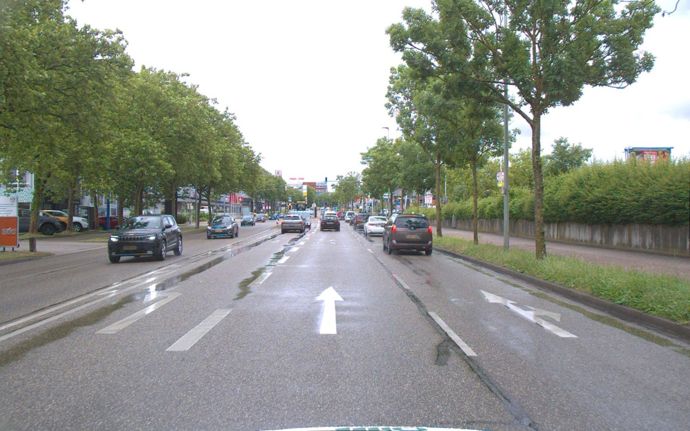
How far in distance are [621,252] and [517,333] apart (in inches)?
571

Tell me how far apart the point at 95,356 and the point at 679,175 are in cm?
1870

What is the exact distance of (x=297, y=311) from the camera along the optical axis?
367 inches

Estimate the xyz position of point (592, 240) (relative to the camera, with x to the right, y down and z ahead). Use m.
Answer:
(10.85, 1.20, 26.09)

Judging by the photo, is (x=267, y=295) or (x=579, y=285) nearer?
(x=267, y=295)

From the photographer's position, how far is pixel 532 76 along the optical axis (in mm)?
16225

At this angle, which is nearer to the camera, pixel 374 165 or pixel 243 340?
pixel 243 340

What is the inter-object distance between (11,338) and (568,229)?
2621 cm

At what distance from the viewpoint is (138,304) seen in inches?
395

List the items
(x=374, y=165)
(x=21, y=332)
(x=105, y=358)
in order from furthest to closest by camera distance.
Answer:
(x=374, y=165)
(x=21, y=332)
(x=105, y=358)

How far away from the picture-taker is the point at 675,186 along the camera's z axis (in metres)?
18.9

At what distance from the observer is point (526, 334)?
777 cm

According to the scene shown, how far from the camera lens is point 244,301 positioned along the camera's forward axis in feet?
34.1

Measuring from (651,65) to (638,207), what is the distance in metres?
6.95

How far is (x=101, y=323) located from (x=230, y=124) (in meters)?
47.1

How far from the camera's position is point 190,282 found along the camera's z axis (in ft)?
43.0

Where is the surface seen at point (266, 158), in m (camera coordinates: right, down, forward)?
(-9.40, -5.75, 64.97)

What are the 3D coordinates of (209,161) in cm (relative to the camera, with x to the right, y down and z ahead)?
(-1068, -365, 4379)

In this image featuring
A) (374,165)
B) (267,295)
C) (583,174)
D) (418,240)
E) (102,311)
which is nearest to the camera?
(102,311)

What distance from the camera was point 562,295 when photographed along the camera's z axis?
11929mm

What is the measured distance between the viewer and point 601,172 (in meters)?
25.6

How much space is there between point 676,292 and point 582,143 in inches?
1001

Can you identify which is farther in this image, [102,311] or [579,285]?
[579,285]
